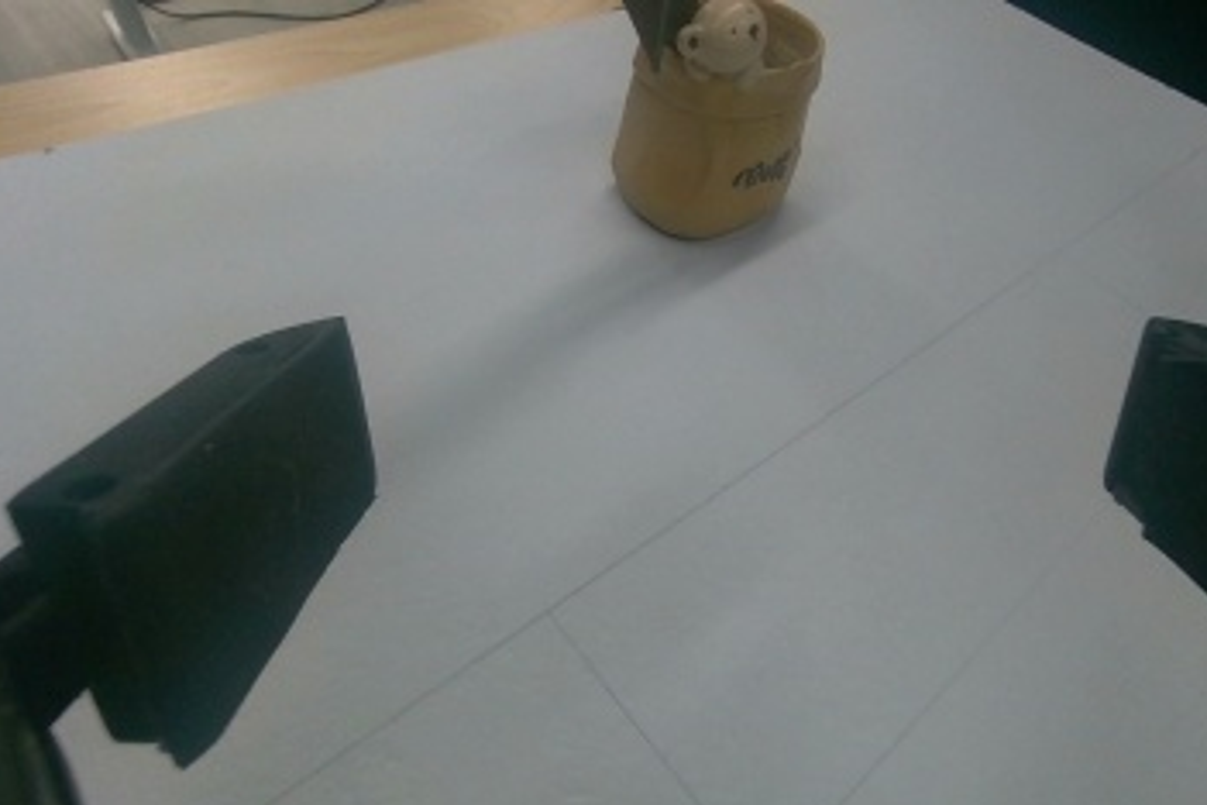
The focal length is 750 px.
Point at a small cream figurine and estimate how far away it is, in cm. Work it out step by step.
Location: (723, 36)
Edge pixels: (679, 43), (765, 43)
Size in pixels = 765 − 679 = 86 px
Actual size ≈ 3.0 cm
Depth = focal length × actual size / size in pixels = 750 × 3.0 / 86 = 26.2 cm
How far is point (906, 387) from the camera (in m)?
0.30
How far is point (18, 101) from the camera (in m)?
0.36
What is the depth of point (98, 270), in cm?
27.7
